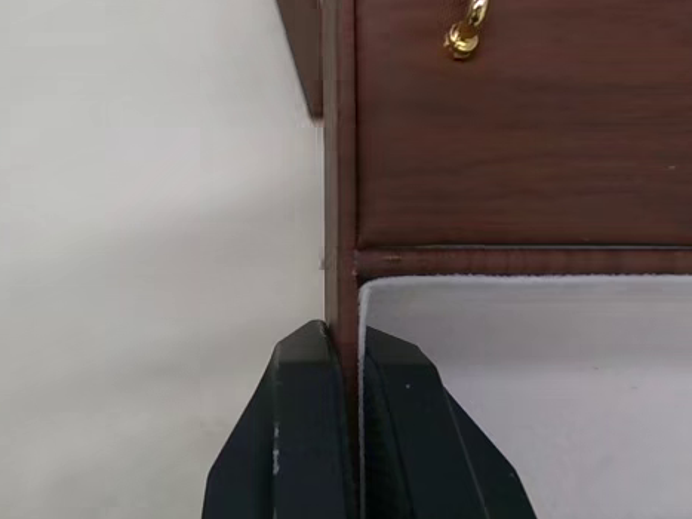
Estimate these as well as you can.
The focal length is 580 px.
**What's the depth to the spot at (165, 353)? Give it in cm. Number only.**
19.7

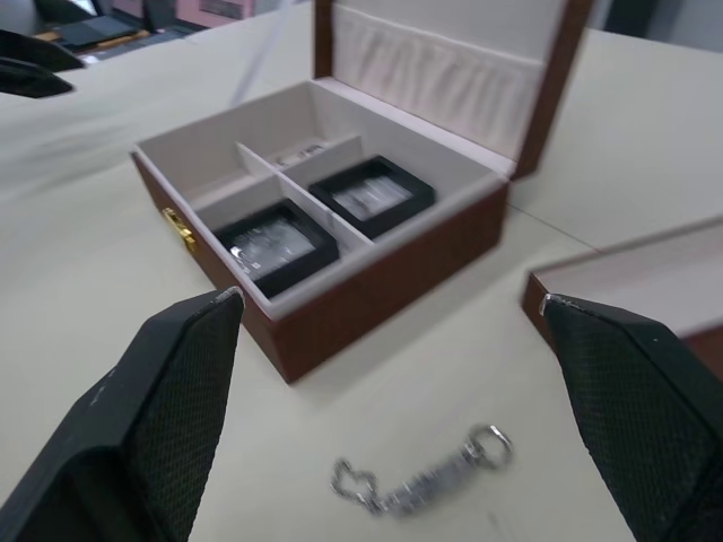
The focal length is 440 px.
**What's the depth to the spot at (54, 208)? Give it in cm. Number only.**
38.4

